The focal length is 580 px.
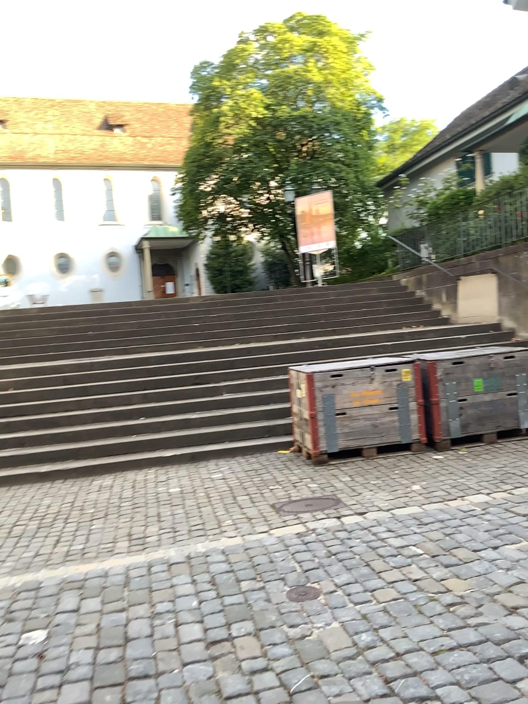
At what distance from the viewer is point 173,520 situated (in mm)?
4582

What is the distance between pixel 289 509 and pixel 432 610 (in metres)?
1.92

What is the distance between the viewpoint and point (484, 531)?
373cm

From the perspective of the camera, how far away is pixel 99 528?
454 cm

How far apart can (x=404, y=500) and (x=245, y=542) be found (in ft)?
4.37

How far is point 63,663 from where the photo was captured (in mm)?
2619

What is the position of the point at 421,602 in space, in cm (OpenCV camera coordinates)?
(77, 127, 287)

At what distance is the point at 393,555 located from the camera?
3.49 meters

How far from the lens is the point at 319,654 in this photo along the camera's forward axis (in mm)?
2506

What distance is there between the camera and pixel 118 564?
3.81 m

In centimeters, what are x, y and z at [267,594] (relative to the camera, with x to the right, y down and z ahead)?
(2, 134, 314)

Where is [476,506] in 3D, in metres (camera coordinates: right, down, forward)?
(1.53, 1.16, 4.21)

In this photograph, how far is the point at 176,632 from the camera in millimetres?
2811

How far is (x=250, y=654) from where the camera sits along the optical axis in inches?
101
